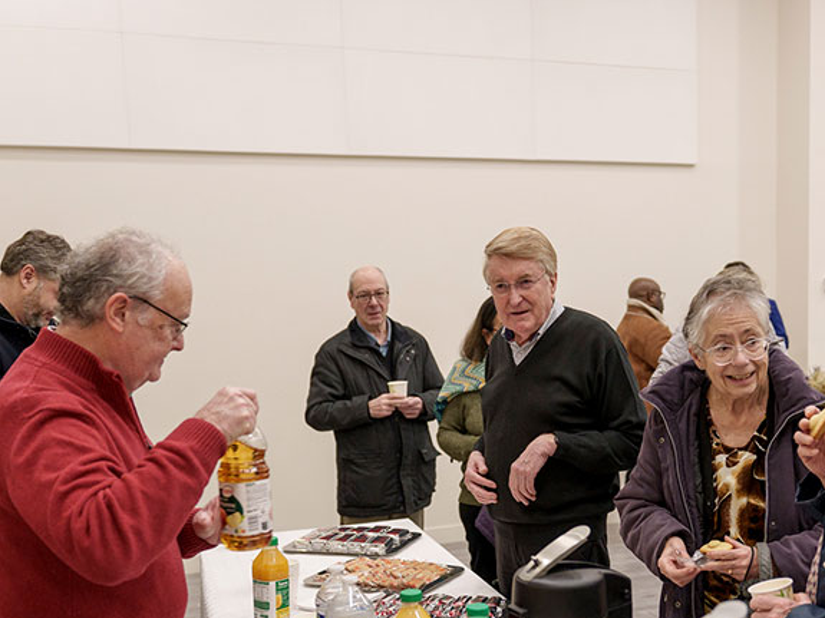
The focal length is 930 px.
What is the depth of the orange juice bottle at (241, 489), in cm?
198.3
